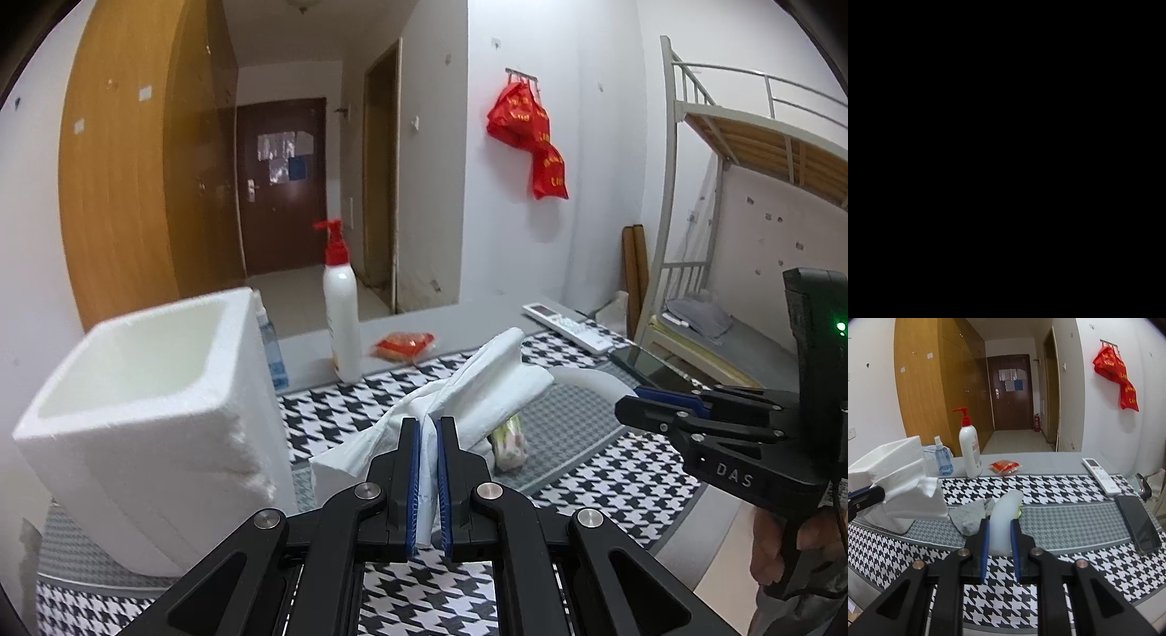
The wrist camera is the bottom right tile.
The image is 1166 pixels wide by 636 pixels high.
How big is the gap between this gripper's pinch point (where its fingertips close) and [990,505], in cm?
15.1

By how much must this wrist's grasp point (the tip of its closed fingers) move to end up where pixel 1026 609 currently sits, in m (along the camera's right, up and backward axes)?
(0.033, -0.125, -0.007)

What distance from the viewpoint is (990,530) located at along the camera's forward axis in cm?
11.1

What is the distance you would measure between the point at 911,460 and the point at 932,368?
4.383 feet

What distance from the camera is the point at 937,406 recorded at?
1.227 m

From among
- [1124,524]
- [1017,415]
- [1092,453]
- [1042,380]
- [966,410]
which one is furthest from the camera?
[1017,415]

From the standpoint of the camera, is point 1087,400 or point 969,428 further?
point 1087,400

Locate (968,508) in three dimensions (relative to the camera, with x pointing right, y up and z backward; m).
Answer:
(-0.077, -0.063, -0.290)

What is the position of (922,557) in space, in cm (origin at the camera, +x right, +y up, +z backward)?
(-14.7, -14.0, -20.4)

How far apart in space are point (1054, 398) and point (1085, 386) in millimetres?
1500

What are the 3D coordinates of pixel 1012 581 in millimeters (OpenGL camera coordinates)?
(10, -145, -173)

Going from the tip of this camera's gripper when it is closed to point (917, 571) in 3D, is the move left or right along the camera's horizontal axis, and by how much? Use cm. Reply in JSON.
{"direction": "left", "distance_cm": 3.9}

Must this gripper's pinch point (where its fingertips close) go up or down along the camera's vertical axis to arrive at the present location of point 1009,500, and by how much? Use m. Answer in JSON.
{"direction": "up", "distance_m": 0.022}

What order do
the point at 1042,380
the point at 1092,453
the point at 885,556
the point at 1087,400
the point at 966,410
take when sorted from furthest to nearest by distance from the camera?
the point at 1042,380 > the point at 1087,400 > the point at 1092,453 > the point at 966,410 > the point at 885,556

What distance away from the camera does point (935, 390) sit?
1.137 meters

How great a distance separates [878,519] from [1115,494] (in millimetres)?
553

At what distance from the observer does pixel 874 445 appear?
0.930 metres

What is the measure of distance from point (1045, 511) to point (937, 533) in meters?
0.218

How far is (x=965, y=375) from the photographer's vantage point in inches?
65.22

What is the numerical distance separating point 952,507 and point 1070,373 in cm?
163.2

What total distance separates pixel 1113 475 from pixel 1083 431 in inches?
37.46

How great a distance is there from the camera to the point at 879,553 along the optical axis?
195mm

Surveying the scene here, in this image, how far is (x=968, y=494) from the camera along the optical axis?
0.358 meters

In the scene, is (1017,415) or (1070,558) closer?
(1070,558)

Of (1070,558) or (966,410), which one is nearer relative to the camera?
(1070,558)

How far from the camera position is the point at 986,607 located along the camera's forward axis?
5.47 inches

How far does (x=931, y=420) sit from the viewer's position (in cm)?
130.1
